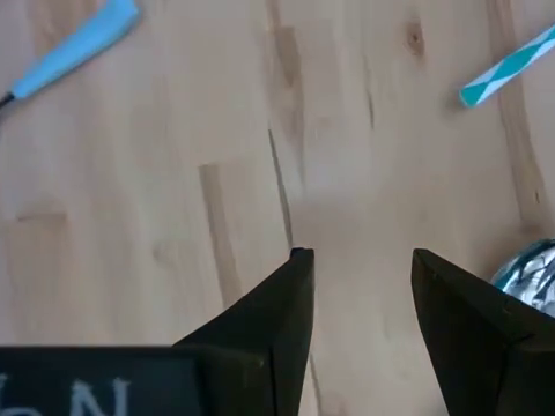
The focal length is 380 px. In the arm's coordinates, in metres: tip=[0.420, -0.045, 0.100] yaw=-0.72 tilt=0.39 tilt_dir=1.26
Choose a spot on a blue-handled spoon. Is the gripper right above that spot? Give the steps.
Blue-handled spoon: at (108, 27)
Where the gripper would land: (384, 239)
Gap right in the picture ≈ -0.153 m
Gap up in the picture ≈ 0.117 m
Picture right, in the arm's axes = (cos(yaw), sin(yaw)) = (cos(-0.72), sin(-0.72)) = (0.752, -0.659)
Picture up, in the arm's axes = (-sin(yaw), cos(yaw)) = (0.659, 0.752)
Move = gap right × picture right + gap up × picture up = -0.153 × (0.752, -0.659) + 0.117 × (0.659, 0.752) = (-0.038, 0.189) m
Target = tip + move = (0.420, -0.045) + (-0.038, 0.189) = (0.382, 0.144) m
Length of the move = √((-0.038)² + 0.189²) = 0.193 m
Lined up (within 0.02 m)? 0.193 ≥ 0.02, so no
